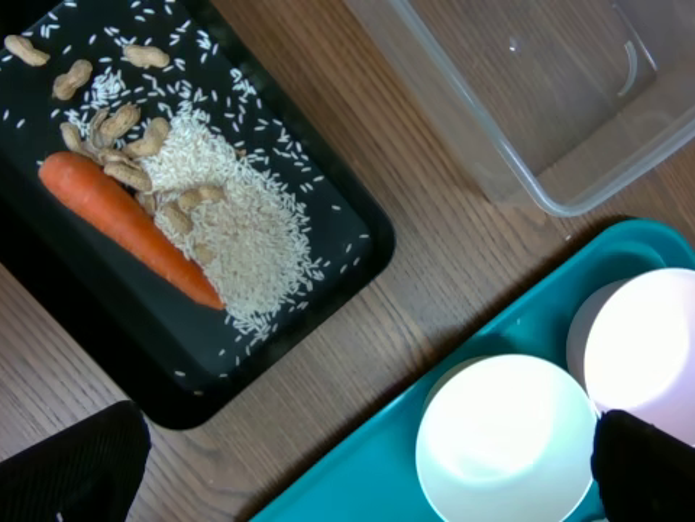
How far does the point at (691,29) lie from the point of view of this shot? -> I'd estimate 28.7 cm.
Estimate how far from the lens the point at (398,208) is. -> Depth: 32.5 cm.
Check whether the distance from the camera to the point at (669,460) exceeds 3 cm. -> Yes.
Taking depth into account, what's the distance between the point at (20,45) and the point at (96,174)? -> They're about 9.6 cm apart.
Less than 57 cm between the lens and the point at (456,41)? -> Yes.
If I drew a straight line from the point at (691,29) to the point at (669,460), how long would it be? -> Around 32.9 cm.
